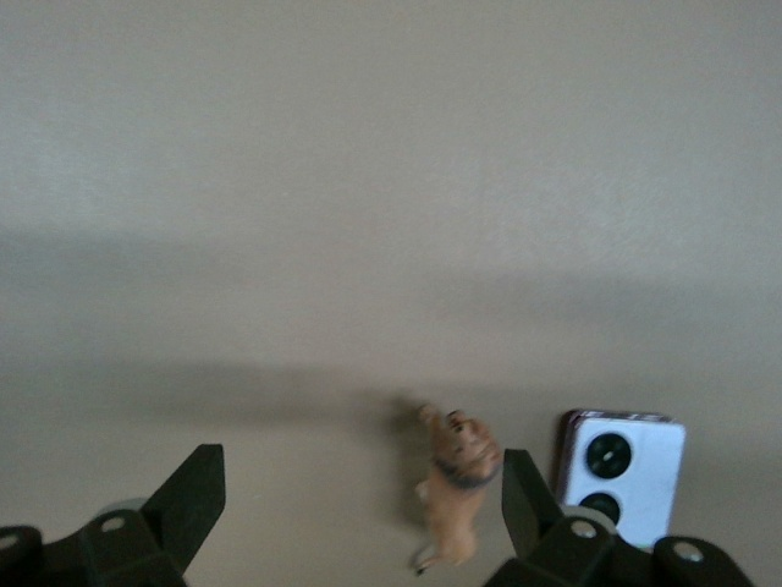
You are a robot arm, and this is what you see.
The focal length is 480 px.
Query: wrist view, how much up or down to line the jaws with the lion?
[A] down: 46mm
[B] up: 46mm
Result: A
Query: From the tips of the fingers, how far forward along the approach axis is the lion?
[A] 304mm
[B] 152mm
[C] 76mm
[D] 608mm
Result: C
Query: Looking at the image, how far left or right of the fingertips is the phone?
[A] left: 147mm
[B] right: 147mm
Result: B
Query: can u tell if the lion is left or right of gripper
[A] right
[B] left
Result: A
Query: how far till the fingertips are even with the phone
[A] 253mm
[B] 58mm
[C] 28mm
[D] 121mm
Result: D
